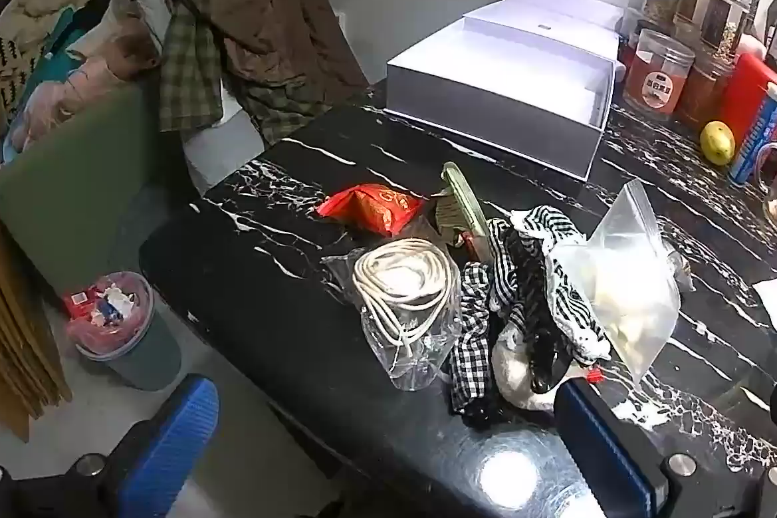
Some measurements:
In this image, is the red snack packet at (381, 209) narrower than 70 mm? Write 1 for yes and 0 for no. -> 1
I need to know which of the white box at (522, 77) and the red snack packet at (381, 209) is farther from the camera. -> The white box, I'd say.
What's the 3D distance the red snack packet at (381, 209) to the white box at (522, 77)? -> Close to 34.5 cm.
